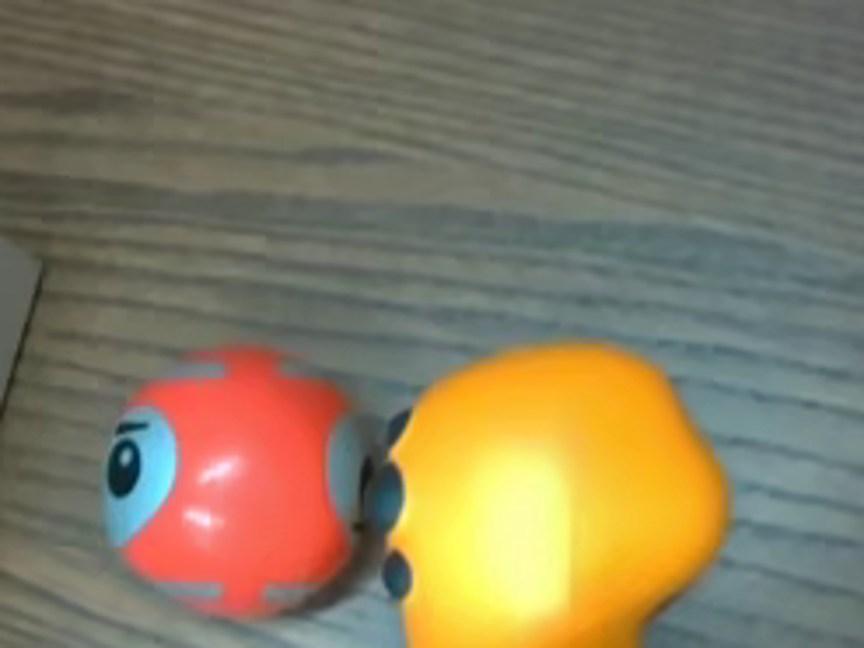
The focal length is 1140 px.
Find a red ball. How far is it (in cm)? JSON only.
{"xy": [232, 464], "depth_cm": 22.6}
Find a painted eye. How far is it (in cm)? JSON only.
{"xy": [141, 457], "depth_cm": 22.9}
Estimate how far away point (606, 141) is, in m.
0.277
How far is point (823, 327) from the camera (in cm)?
26.3
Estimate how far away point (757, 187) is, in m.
0.270
